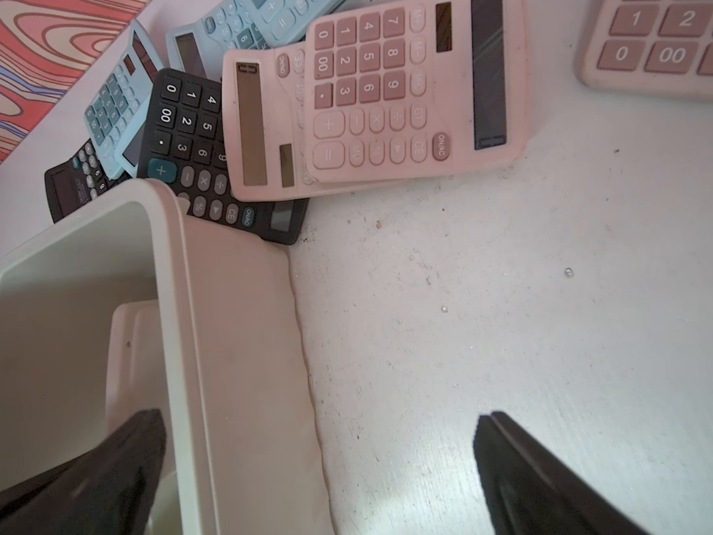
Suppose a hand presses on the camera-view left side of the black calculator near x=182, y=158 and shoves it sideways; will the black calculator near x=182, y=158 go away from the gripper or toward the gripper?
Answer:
toward the gripper
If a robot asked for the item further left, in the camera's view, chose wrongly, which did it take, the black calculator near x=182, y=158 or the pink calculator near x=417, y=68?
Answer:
the pink calculator
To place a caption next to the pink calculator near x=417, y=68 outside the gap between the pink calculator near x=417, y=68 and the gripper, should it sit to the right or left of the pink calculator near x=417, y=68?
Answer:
right
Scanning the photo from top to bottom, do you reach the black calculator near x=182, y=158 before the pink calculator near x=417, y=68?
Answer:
no
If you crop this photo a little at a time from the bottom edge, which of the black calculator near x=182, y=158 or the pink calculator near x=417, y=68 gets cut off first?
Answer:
the black calculator
